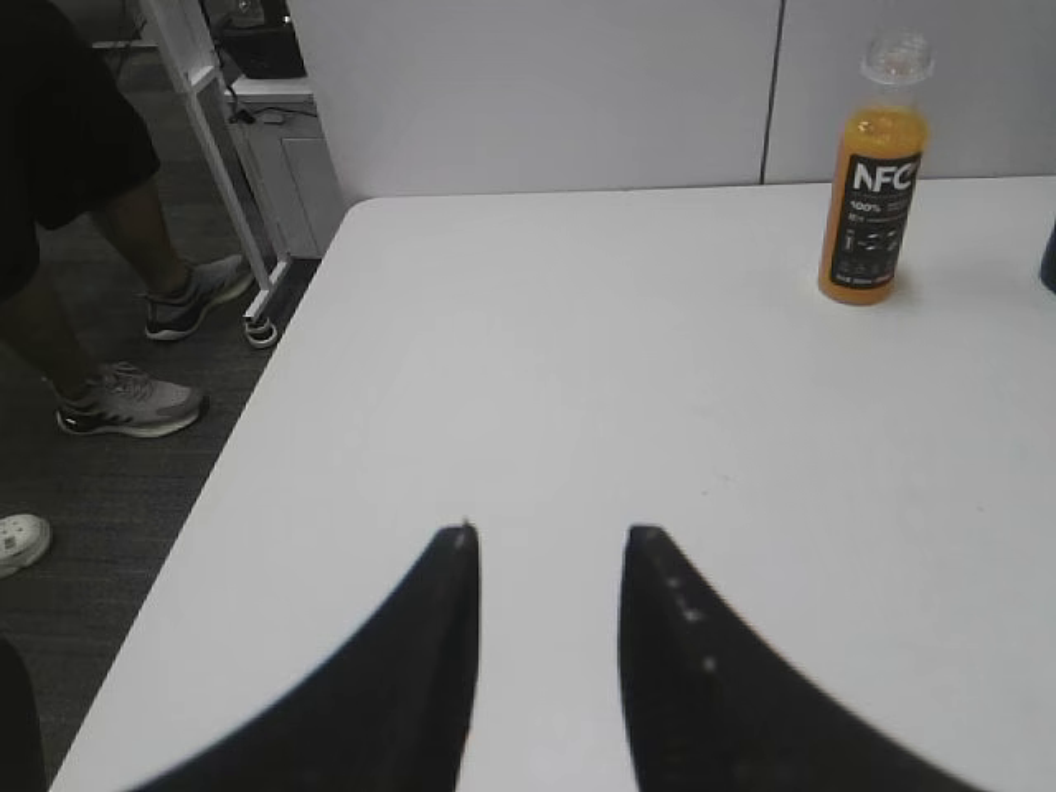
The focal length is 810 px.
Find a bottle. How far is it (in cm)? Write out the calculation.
Location: (885, 132)
Edges: (845, 302), (910, 33)
Size in pixels = √((910 - 845)² + (302 - 33)²) = 277 px
Actual size ≈ 17.4 cm
Depth = focal length × actual size / size in pixels = 810 × 17.4 / 277 = 50.9 cm
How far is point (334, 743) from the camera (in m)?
0.07
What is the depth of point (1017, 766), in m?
0.34
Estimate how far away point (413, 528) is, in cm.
46.1
